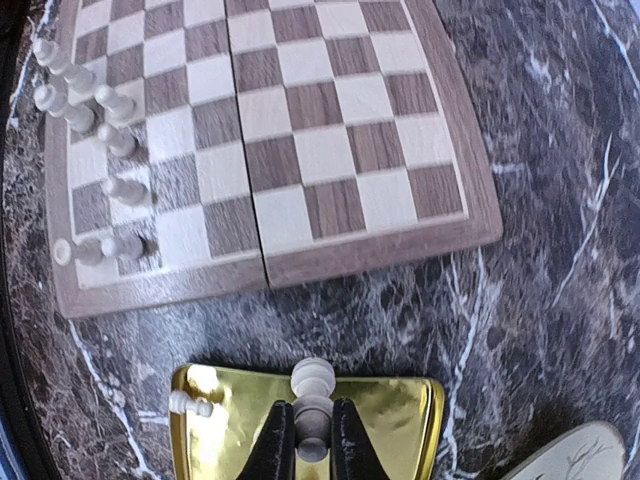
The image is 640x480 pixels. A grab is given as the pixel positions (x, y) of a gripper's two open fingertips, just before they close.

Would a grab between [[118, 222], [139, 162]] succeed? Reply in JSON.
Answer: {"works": true}

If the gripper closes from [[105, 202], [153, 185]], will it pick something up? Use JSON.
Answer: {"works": true}

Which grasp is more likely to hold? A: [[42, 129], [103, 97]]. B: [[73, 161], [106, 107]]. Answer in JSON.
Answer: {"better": "A", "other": "misses"}

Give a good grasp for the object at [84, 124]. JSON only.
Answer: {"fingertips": [[57, 138], [87, 88]]}

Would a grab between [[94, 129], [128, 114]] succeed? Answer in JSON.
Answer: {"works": false, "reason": "blocked"}

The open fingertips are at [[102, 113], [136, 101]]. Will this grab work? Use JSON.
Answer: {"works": true}

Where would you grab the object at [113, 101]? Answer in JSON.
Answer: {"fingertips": [[102, 109], [136, 103]]}

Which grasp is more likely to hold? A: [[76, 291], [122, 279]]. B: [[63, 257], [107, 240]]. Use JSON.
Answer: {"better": "B", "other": "slips"}

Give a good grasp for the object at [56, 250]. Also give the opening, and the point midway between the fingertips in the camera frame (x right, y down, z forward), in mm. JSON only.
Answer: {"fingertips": [[87, 222], [87, 282]], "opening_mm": 36, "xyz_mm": [-133, 7, 173]}

